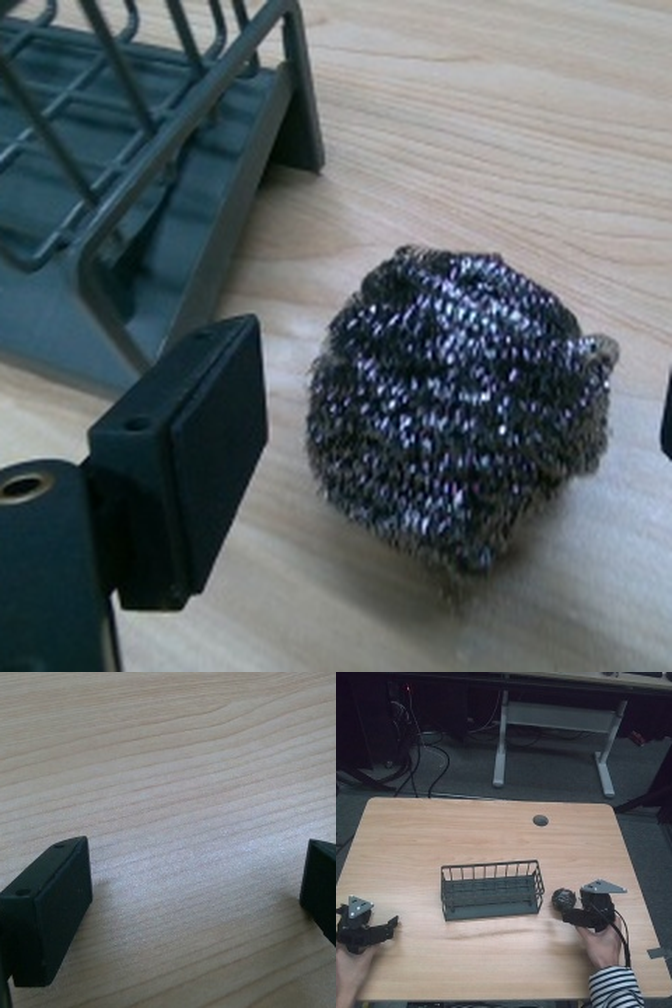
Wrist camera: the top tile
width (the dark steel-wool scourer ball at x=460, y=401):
5.5 cm
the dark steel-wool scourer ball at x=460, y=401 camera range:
10.7 cm
